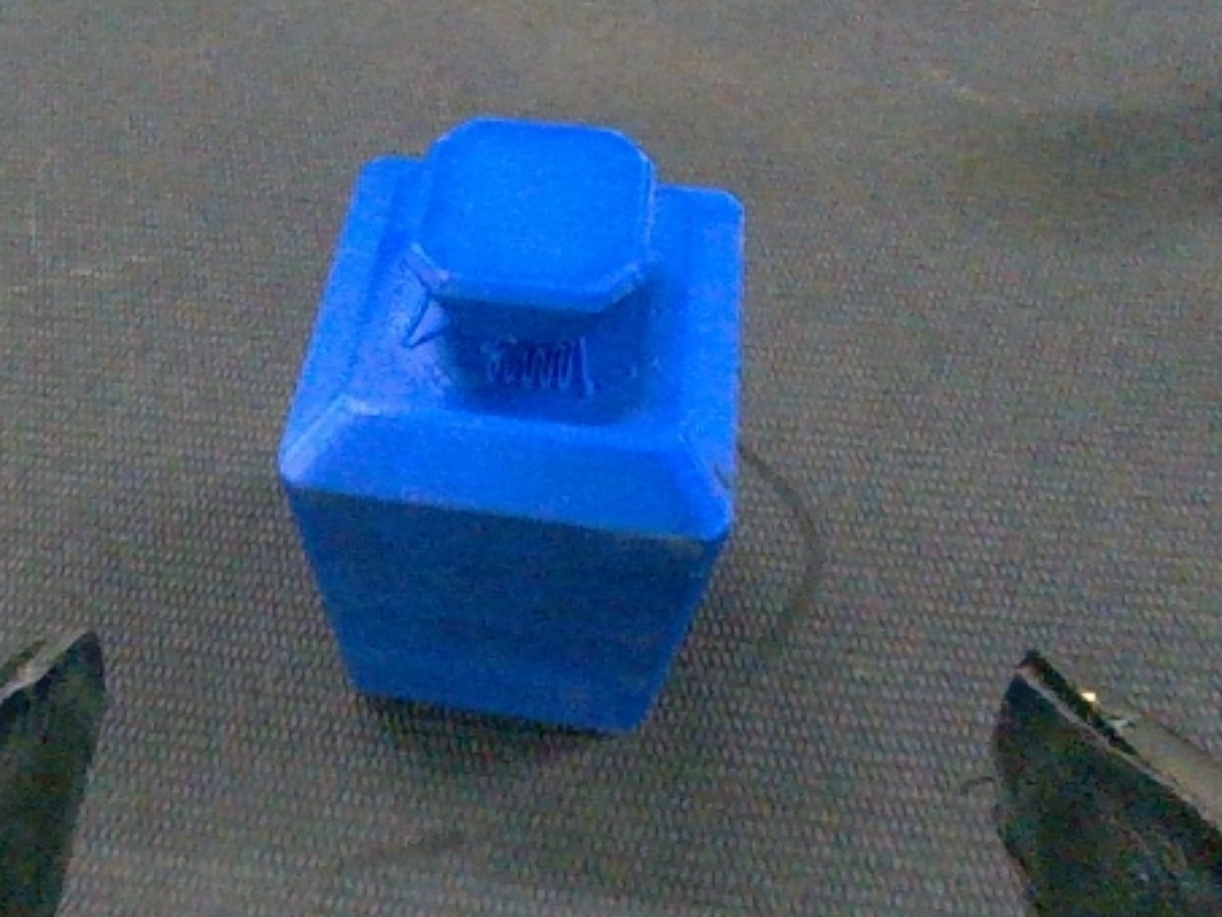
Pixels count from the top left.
Before I do anything, I need to know how wide the large blue bin is.
Answer:
1.8 inches, roughly.
